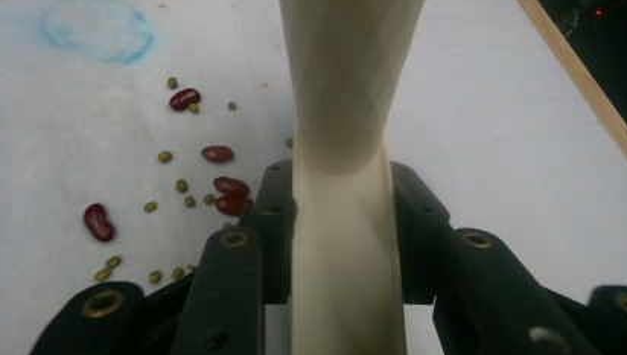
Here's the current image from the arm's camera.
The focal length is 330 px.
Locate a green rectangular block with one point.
I'd need a view that shows the green rectangular block, and this one doesn't.
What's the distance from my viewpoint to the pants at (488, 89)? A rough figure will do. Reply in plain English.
I'd need a view that shows the pants, and this one doesn't.
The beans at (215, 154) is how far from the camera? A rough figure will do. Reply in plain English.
About 6 inches from the camera.
